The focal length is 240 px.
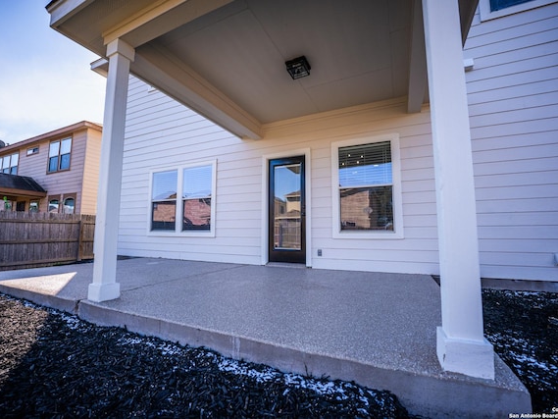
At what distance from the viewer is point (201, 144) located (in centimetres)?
503

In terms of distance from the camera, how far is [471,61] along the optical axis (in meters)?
3.12

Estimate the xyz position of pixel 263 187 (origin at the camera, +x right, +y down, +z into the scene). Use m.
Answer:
(-0.28, -0.39, 4.35)

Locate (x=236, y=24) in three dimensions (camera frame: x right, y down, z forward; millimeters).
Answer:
(-392, -1730, 2259)

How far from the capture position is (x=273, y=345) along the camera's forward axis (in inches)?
51.9

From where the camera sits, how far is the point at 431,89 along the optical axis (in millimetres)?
1272

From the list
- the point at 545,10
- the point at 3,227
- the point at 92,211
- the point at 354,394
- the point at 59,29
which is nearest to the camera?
the point at 354,394

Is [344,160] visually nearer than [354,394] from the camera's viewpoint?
No

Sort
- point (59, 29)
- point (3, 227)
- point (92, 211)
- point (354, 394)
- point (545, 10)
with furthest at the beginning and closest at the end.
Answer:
point (92, 211) > point (3, 227) > point (545, 10) > point (59, 29) > point (354, 394)

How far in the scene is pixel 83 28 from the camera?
7.47ft

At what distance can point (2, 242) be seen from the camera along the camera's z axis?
164 inches

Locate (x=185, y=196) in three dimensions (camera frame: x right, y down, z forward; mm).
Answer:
(-1966, -275, 5126)

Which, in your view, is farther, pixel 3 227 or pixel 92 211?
pixel 92 211

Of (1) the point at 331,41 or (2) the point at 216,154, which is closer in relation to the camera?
(1) the point at 331,41

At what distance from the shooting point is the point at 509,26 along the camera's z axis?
3061 millimetres

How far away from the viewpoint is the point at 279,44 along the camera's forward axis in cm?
250

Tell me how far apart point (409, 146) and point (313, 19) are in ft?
7.10

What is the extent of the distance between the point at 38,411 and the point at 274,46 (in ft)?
10.2

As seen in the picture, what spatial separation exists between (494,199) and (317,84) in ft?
8.77

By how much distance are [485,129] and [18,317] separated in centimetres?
535

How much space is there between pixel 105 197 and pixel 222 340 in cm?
166

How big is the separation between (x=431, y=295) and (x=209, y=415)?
213 centimetres

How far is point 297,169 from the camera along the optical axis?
4221 millimetres
